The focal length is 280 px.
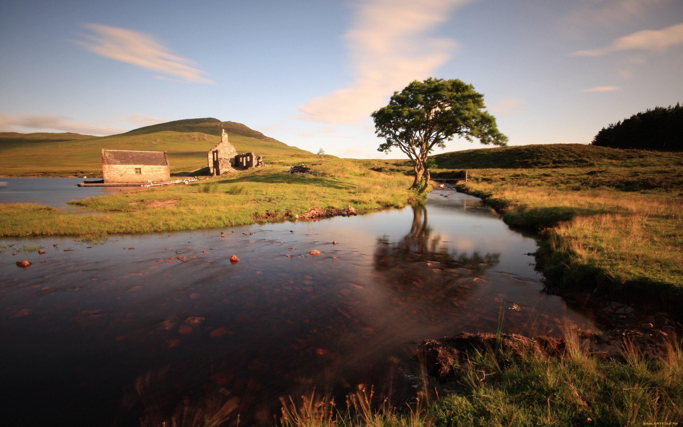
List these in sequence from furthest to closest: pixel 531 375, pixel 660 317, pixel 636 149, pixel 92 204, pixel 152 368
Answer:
pixel 636 149 → pixel 92 204 → pixel 660 317 → pixel 152 368 → pixel 531 375

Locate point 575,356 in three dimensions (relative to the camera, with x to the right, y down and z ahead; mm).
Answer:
(3592, 2196, 4309)

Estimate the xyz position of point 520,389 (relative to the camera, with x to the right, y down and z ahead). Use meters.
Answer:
(2.45, 2.42, 3.86)

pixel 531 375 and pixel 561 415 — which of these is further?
pixel 531 375

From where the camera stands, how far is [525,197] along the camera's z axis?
80.4 ft

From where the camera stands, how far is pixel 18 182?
187 ft

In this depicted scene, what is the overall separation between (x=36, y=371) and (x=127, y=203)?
19.6 m

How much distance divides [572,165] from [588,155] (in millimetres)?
10182

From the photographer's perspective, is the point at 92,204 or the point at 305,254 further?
the point at 92,204

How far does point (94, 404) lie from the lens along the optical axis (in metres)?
4.33

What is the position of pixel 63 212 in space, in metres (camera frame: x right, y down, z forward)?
(-17.72, -0.06, 17.89)

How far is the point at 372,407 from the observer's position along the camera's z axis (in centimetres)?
420

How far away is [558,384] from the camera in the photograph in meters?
3.74

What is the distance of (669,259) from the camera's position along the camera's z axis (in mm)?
7500

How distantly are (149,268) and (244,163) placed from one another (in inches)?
1914

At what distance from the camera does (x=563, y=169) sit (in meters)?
50.7

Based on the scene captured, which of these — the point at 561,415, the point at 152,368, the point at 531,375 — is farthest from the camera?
the point at 152,368

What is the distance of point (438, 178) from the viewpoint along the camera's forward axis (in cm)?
6303

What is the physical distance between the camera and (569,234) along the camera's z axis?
35.2 feet

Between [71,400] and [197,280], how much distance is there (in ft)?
14.7

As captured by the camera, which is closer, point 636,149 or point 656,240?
point 656,240

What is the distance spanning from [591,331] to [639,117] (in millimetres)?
109937

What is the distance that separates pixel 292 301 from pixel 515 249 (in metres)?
10.5
